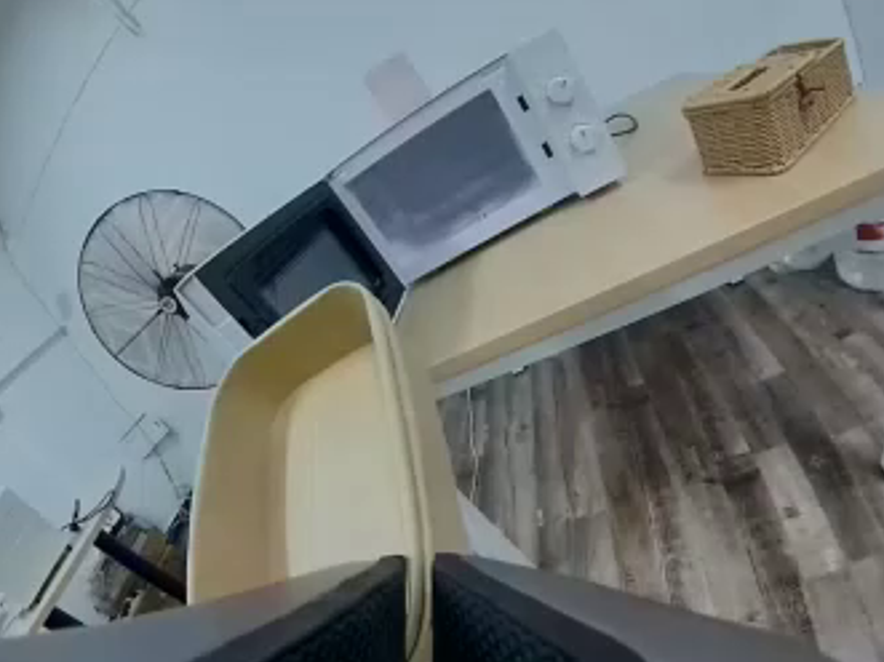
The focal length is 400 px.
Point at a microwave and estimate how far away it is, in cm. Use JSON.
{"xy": [516, 140], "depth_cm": 60.7}
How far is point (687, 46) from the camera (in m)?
0.975
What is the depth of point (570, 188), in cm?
63.9
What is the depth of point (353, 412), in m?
0.210
